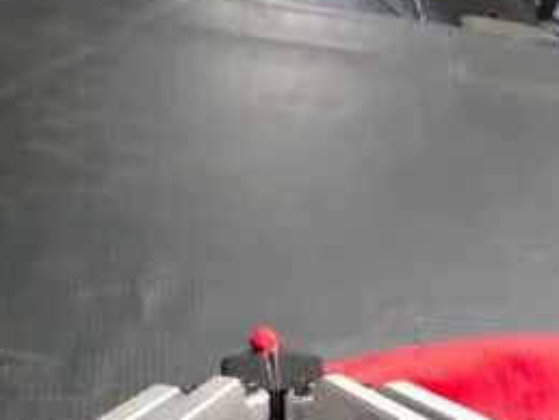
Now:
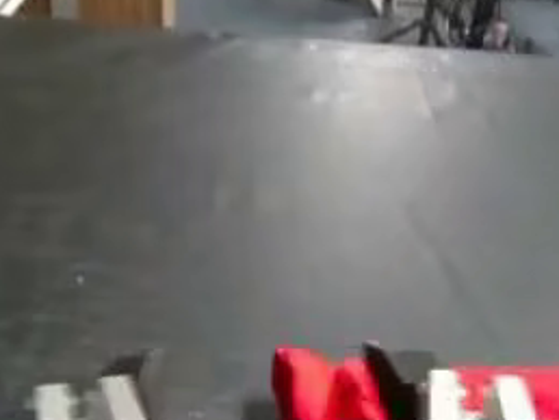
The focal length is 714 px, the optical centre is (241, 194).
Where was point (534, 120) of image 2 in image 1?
[547, 148]
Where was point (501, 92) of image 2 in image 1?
[507, 97]
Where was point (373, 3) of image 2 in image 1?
out of view
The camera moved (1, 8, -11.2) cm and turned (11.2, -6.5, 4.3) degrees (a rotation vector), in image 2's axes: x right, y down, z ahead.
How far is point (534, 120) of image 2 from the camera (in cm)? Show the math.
In image 1: (547, 148)
Lens distortion: small
Without the rotation = (547, 148) rotated by (-11.2, 6.5, -4.3) degrees = (650, 262)
Shift in y = 262 - 120 = 142 px
Pixels from centre = 262 - 194 = 68 px
Depth = (focal length · move down - pixels from centre · move ahead) / shift = (714 · 8 - 68 · (-11.2)) / 142 = (5712 - (-761.6)) / 142 = 6473.6 / 142 = 45.6 cm
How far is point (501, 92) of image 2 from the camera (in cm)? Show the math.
In image 1: (507, 97)
Lens distortion: small
Without the rotation = (507, 97) rotated by (-11.2, 6.5, -4.3) degrees = (597, 212)
Shift in y = 212 - 92 = 120 px
Pixels from centre = 212 - 194 = 18 px
Depth = (focal length · move down - pixels from centre · move ahead) / shift = (714 · 8 - 18 · (-11.2)) / 120 = (5712 - (-201.6)) / 120 = 5913.6 / 120 = 49.3 cm
